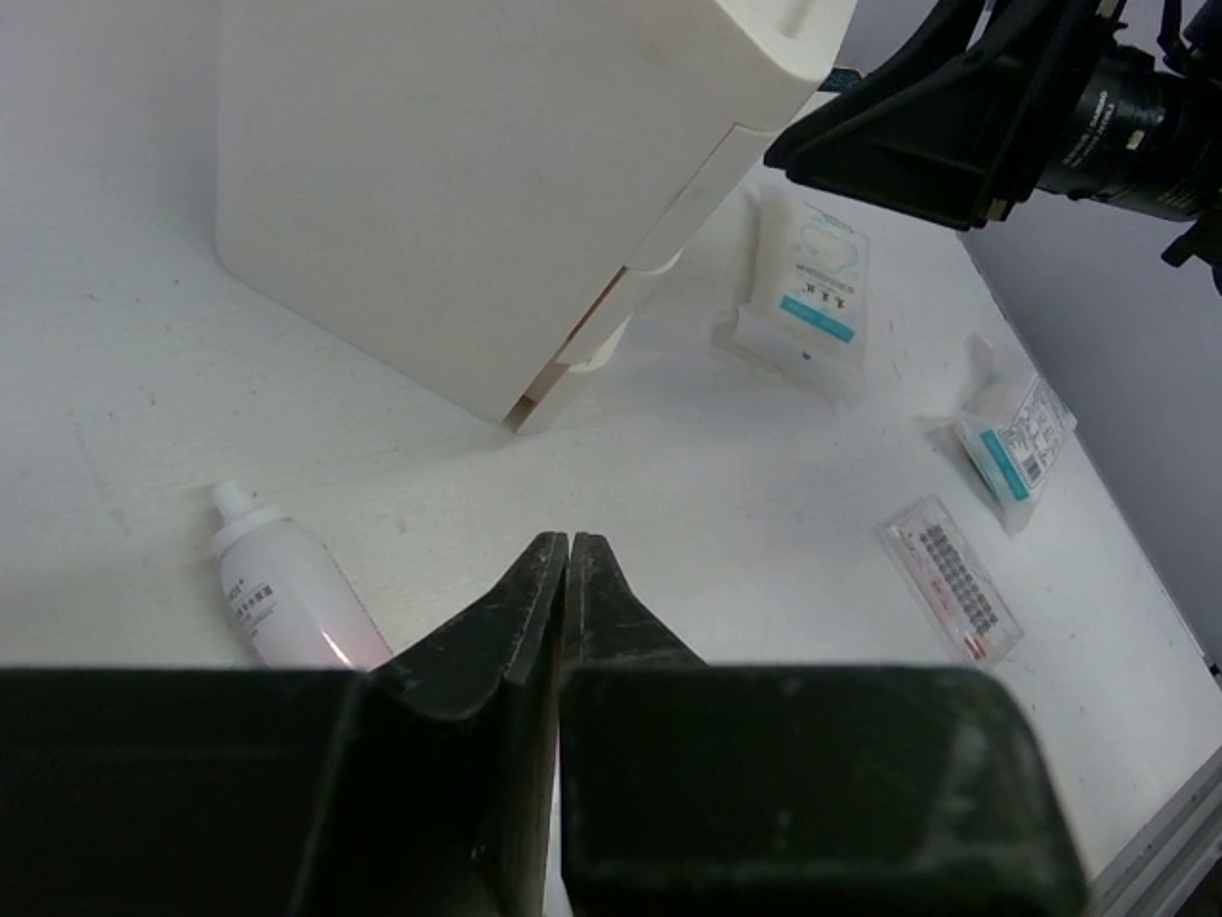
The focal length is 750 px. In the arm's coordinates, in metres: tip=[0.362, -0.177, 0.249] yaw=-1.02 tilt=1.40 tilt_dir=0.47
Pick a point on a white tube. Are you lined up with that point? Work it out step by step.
White tube: pixel (298, 612)
Where the gripper would land, going straight down: (359, 725)
Error right in the image ≈ -0.037 m
Error up in the image ≈ 0.034 m
Image right, in the arm's axes = (cos(yaw), sin(yaw)) = (cos(-1.02), sin(-1.02)) = (0.523, -0.852)
Image up, in the arm's axes = (-sin(yaw), cos(yaw)) = (0.852, 0.523)
Move = error right · image right + error up · image up = -0.037 · (0.523, -0.852) + 0.034 · (0.852, 0.523) = (0.010, 0.049) m
Target = tip + move = (0.362, -0.177) + (0.010, 0.049) = (0.372, -0.128) m
Distance to move = √(0.010² + 0.049²) = 0.050 m
Lined up (within 0.02 m)? 0.050 ≥ 0.02, so no
